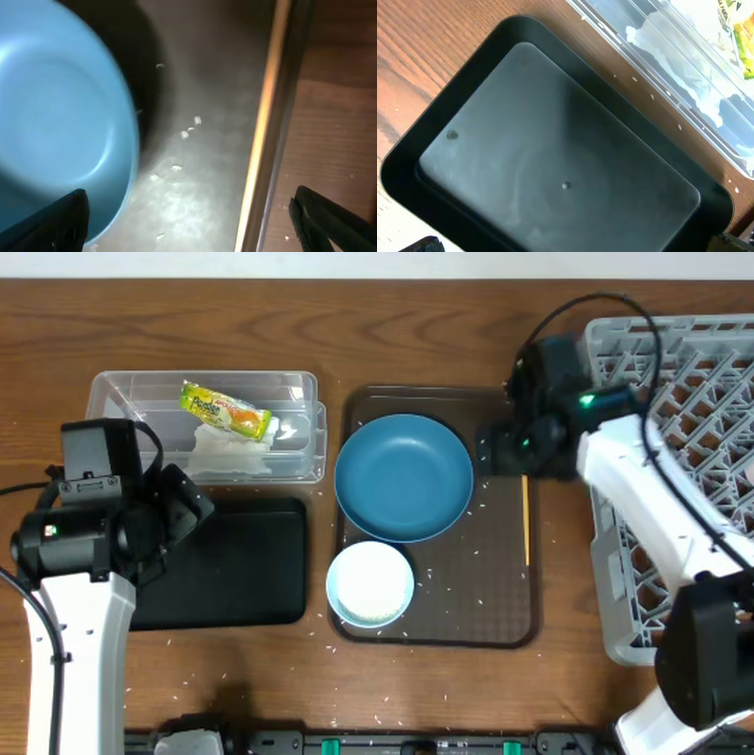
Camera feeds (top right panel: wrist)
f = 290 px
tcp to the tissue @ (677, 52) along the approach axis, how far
163 millimetres
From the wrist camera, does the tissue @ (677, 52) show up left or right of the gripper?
right
